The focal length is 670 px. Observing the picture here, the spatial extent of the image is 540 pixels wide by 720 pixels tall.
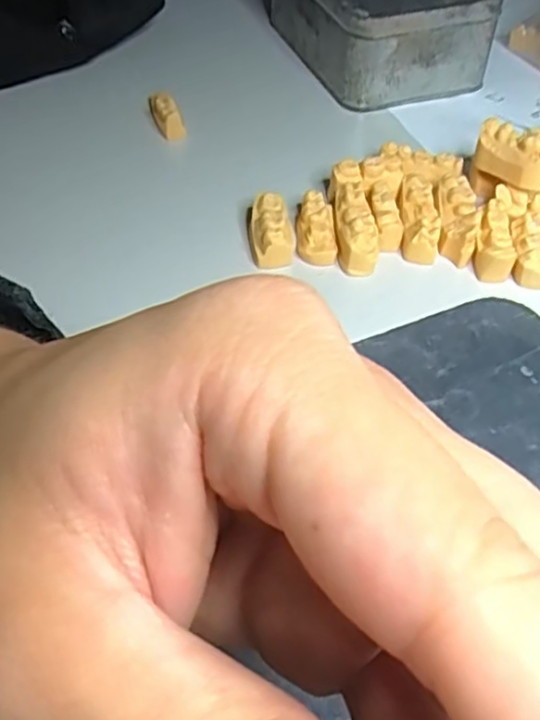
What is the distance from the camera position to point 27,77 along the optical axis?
1.210 feet

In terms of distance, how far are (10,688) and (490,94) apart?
0.388 meters

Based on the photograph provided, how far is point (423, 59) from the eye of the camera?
35.2 centimetres

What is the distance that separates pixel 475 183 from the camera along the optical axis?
32.0 cm

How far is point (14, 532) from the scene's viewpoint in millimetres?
87

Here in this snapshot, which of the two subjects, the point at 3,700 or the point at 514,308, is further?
the point at 514,308

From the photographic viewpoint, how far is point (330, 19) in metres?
0.353

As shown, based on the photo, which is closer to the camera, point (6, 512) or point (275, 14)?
point (6, 512)

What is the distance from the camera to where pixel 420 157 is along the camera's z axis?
1.047ft

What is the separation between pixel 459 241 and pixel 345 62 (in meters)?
0.135

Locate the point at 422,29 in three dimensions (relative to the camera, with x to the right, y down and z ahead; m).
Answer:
(0.078, -0.169, 0.338)

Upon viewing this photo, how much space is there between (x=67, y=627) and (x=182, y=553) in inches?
0.63

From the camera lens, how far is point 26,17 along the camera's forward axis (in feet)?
1.213

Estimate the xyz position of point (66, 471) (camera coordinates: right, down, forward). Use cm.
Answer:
(-2.6, 1.4, 8.6)

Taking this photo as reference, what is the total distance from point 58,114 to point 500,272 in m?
0.278

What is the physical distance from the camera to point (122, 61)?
0.408 metres

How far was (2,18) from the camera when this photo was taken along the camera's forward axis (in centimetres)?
37.0

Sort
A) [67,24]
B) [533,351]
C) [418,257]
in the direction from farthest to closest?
[67,24], [418,257], [533,351]

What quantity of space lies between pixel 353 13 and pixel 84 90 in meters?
0.165

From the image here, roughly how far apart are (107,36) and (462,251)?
242 mm

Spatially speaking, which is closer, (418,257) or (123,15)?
(418,257)

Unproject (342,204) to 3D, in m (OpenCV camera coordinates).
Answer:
(0.032, -0.068, 0.294)

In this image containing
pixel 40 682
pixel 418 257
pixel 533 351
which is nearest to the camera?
pixel 40 682
